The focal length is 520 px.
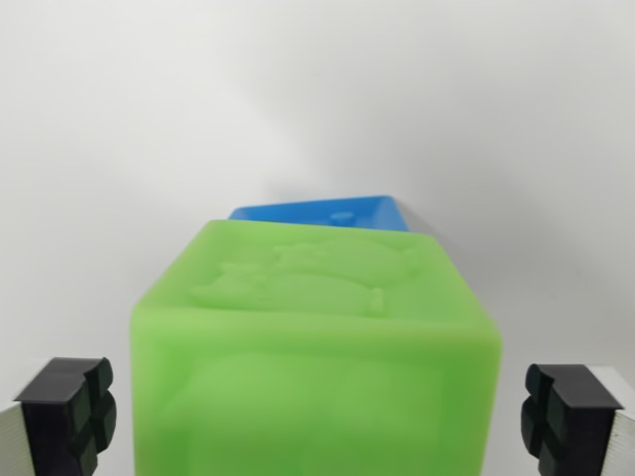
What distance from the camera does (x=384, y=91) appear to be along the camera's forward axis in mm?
167

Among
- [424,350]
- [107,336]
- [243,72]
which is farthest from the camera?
[107,336]

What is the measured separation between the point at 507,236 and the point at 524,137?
0.034 metres

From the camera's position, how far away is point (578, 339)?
189 millimetres

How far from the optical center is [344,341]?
78mm

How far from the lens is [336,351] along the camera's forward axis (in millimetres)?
78

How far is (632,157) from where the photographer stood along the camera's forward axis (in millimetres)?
171

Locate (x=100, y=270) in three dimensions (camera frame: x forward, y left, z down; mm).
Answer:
(186, 76, 12)

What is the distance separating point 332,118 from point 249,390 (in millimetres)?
111

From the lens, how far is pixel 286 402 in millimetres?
80

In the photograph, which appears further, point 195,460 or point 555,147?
point 555,147

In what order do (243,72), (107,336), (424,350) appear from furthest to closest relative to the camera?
1. (107,336)
2. (243,72)
3. (424,350)

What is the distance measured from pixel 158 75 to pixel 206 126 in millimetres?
21

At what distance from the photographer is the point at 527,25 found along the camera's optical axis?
6.30 inches

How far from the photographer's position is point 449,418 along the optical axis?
81 millimetres

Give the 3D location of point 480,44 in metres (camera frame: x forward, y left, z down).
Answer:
(0.162, -0.051, -0.060)

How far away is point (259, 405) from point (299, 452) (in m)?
0.010

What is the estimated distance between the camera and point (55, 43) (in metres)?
0.165

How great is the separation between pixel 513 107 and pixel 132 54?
4.82 inches

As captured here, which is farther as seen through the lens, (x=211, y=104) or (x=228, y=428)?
(x=211, y=104)

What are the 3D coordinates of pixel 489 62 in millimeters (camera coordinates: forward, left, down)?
(163, -54, -55)

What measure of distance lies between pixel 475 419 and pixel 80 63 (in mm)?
155

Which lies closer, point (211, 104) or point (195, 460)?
point (195, 460)
